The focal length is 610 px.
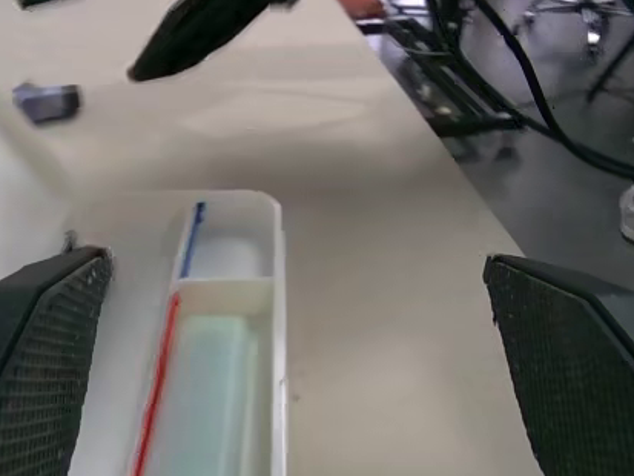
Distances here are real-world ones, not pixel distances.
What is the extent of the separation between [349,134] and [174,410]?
0.702ft

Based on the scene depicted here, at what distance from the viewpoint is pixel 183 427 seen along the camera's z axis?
0.615ft

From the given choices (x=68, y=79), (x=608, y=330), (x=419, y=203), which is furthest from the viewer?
(x=68, y=79)

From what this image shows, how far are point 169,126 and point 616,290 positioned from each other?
317 mm

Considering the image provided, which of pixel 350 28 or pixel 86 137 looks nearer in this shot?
pixel 86 137

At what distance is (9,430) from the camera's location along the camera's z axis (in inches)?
2.42

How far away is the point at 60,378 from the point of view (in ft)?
0.250

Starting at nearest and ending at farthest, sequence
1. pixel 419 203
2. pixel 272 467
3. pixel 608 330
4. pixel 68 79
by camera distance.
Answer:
1. pixel 608 330
2. pixel 272 467
3. pixel 419 203
4. pixel 68 79

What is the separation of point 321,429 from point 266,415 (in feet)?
0.059

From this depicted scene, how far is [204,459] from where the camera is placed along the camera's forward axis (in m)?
0.179

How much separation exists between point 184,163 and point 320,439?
0.183 m

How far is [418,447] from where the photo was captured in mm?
190

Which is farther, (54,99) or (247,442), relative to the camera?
(54,99)

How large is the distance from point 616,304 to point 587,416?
0.014 meters

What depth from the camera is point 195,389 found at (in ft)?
0.657

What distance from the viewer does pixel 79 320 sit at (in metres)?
0.086

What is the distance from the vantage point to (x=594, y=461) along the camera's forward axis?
0.074 metres

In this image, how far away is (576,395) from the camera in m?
0.078

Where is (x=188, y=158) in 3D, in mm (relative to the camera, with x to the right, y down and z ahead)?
(-71, -44, 329)

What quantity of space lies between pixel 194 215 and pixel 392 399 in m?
0.122

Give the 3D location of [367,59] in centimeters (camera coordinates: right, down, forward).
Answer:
(3.6, -13.1, 44.9)

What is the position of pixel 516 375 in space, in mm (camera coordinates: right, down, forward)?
(30, 21, 95)

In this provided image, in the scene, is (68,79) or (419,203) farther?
(68,79)
